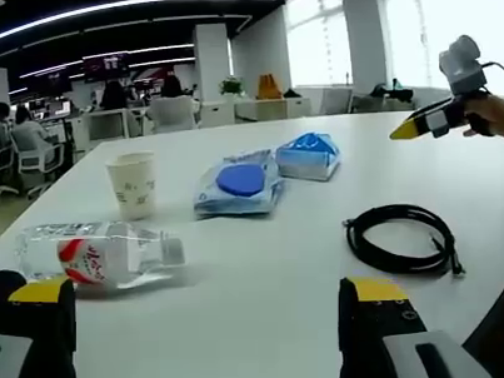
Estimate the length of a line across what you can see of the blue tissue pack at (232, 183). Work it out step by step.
True span ≈ 13.2 cm
Endpoints: (199, 185), (281, 181)
Span in pixels = √((281 − 199)² + (185 − 181)²) = 82 px
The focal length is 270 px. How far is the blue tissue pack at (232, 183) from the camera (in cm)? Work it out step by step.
Depth = focal length × true span ÷ span in pixels = 270 × 13.2 ÷ 82 = 43.5 cm
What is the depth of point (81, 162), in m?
0.778
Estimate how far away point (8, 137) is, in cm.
258.8
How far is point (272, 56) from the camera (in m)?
4.901
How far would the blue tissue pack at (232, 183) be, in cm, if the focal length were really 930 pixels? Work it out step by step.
Depth = focal length × true span ÷ span in pixels = 930 × 13.2 ÷ 82 = 149.7 cm
